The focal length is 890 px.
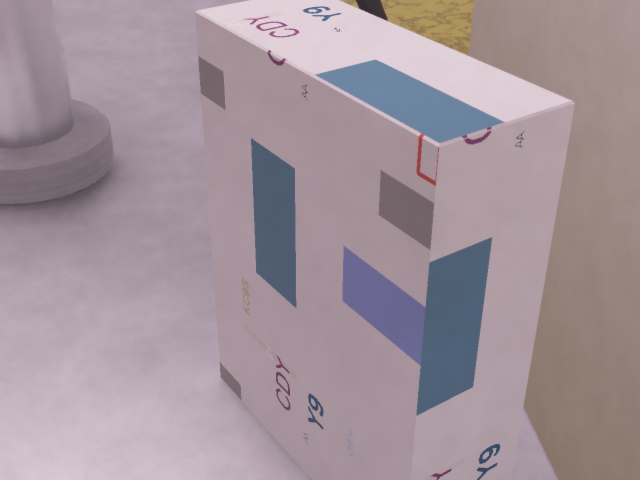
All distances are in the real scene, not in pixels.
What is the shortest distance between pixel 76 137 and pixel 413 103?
1.387ft

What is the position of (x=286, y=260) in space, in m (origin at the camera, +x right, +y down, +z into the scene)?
(-0.014, 0.009, 0.374)

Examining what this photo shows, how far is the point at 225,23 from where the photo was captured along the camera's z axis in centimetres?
36.1

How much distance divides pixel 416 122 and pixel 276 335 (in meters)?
0.157

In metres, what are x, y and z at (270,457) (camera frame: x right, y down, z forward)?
(-0.024, 0.106, 0.434)

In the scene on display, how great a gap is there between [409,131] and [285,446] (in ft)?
0.701

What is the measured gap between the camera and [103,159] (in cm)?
66.9

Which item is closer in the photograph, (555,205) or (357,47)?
(555,205)

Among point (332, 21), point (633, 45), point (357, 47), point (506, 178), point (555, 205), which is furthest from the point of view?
point (633, 45)

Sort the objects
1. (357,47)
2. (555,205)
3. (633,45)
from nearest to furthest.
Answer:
(555,205) → (357,47) → (633,45)

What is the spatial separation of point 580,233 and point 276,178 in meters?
0.823

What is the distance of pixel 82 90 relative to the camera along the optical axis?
82.3 cm

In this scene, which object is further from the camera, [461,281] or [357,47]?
[357,47]

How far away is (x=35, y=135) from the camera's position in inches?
25.22

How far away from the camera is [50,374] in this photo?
19.09 inches

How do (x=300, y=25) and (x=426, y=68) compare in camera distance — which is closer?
(x=426, y=68)

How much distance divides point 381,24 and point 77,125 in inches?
14.88

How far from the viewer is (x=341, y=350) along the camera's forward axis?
1.173 feet

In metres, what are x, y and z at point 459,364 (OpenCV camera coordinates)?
(0.051, 0.046, 0.326)

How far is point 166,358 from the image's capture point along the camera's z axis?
0.497 meters

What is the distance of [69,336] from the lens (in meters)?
0.513

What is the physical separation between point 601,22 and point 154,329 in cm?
71.1

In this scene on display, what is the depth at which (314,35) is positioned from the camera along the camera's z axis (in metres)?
0.349
